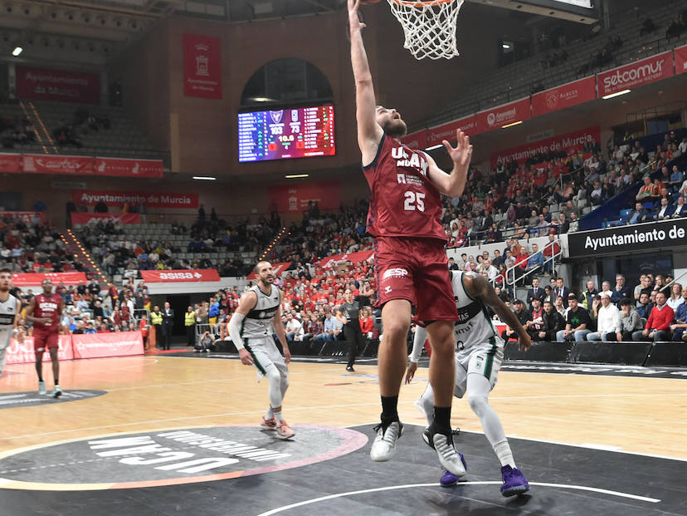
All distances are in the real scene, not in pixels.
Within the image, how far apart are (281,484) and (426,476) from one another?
1.00 meters

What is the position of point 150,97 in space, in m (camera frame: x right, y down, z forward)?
(-9.16, -7.65, 38.36)

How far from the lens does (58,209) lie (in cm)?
3842

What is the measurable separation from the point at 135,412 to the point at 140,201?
30170mm

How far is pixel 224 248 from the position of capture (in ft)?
125

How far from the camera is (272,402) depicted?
785 cm

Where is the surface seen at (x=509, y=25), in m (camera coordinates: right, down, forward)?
(7.38, -10.32, 34.41)

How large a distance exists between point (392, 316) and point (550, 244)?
16.7 m

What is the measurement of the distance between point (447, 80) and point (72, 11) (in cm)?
1690

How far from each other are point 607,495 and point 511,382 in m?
7.64

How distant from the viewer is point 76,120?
38991mm

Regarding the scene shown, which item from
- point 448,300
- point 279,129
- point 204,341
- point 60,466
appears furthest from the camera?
point 279,129

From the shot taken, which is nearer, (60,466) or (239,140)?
(60,466)

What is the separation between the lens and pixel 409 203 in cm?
476

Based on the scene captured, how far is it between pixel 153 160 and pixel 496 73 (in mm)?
15793

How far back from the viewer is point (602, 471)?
532cm

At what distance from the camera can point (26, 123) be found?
37.8 meters

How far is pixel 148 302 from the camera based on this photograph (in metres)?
32.7

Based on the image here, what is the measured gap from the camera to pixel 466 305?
5.79 m

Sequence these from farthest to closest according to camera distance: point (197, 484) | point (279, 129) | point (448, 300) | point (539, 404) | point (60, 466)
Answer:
point (279, 129) > point (539, 404) > point (60, 466) > point (197, 484) > point (448, 300)

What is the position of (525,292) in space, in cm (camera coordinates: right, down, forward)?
(448, 86, 1928)

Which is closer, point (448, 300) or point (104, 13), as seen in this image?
point (448, 300)

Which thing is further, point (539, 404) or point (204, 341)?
point (204, 341)
